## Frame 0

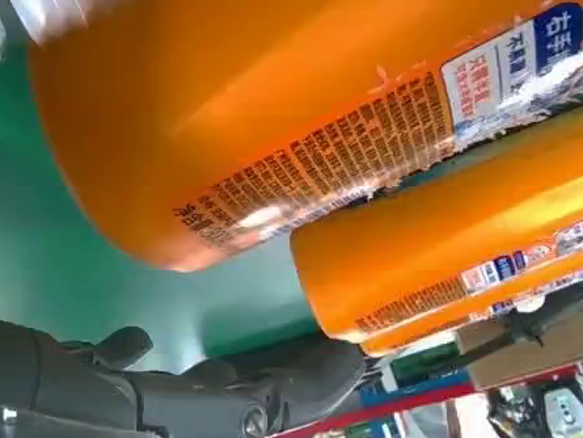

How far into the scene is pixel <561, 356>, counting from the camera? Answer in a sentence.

Pixel <561, 356> lies at roughly 106 cm from the camera.

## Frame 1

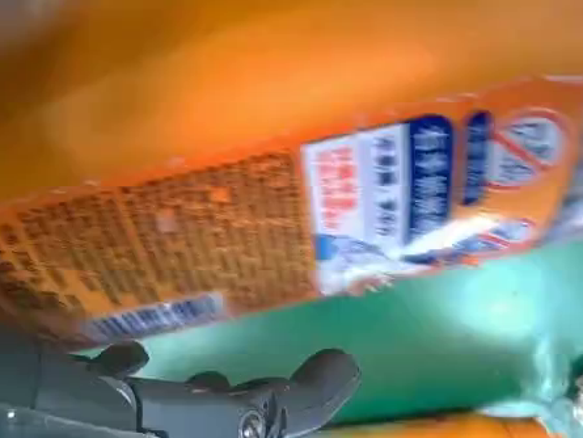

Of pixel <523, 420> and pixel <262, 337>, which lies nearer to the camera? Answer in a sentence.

Checking pixel <523, 420> against pixel <262, 337>, the one with less depth is pixel <262, 337>.

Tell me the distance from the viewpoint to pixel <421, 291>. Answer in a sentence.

From where the picture was taken, pixel <421, 291> is about 27 cm away.

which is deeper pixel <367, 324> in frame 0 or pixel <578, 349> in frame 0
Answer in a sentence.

Looking at pixel <367, 324> in frame 0 and pixel <578, 349> in frame 0, the one further back is pixel <578, 349> in frame 0.

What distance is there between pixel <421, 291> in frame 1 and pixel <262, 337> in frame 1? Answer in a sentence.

Pixel <262, 337> in frame 1 lies at a distance from pixel <421, 291> in frame 1 of about 8 cm.

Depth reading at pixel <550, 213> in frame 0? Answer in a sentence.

Relative to the camera, pixel <550, 213> in frame 0 sits at a depth of 29 cm.

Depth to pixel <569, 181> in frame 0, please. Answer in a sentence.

Seen from the camera, pixel <569, 181> in frame 0 lies at a depth of 28 cm.

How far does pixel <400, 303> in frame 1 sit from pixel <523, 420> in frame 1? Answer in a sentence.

The vector from pixel <523, 420> in frame 1 to pixel <400, 303> in frame 1 has a length of 19 cm.

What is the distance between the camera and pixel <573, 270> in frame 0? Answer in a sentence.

Pixel <573, 270> in frame 0 is at a depth of 41 cm.

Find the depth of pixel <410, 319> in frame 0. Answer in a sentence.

The distance between the camera and pixel <410, 319> in frame 0 comes out to 34 cm.

